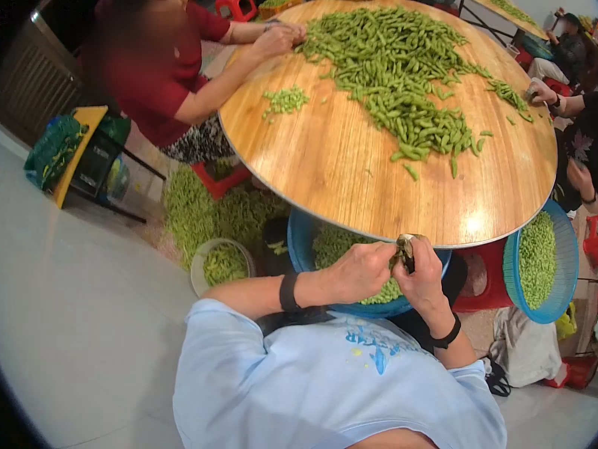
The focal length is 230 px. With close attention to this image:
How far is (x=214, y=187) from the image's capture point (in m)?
1.242

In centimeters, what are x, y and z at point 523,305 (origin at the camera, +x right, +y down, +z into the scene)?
(60.2, 23.5, 36.6)

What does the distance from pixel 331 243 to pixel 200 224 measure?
3.029 feet

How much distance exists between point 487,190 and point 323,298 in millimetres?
409

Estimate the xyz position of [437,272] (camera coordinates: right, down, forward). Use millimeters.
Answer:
(191, 69, 275)

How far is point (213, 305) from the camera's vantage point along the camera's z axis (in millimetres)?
306

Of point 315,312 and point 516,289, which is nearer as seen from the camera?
point 315,312

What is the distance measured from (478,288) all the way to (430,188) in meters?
0.981

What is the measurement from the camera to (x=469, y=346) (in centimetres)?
27.5

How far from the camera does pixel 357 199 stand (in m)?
0.413

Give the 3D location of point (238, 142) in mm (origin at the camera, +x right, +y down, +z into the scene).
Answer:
(-141, -187, 495)

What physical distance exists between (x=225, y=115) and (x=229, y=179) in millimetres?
772

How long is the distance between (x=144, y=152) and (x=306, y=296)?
1915 millimetres

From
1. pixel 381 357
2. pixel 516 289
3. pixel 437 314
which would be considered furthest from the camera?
pixel 516 289

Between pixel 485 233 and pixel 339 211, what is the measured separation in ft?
0.999

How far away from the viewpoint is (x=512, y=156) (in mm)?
362

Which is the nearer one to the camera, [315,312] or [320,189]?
[315,312]

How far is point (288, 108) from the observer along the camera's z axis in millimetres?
489

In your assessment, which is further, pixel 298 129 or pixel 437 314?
pixel 298 129

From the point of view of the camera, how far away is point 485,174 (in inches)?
14.62

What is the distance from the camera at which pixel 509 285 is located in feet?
1.475

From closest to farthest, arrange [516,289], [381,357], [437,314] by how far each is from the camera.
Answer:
[381,357]
[437,314]
[516,289]

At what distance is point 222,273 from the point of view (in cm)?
97.0
